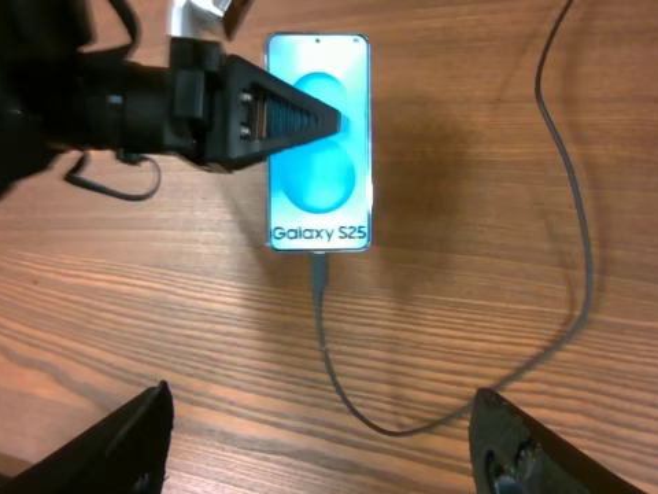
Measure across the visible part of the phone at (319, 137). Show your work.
Real size ~ 14.1 cm
Endpoints: (318, 34), (321, 249)
Size in pixels = sqrt((321 - 318)**2 + (249 - 34)**2) = 215 px
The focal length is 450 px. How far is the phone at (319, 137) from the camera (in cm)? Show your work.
Depth = focal length * real size / size in pixels = 450 * 14.1 / 215 = 29.5 cm
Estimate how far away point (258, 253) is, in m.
0.417
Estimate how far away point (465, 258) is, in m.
0.355
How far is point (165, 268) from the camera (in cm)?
44.7
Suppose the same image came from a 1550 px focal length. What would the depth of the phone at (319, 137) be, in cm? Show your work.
Depth = focal length * real size / size in pixels = 1550 * 14.1 / 215 = 101.7 cm
